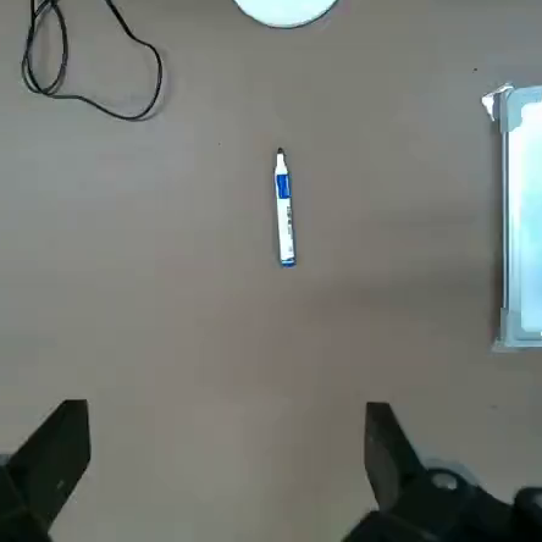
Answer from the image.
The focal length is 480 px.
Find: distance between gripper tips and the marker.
415 millimetres
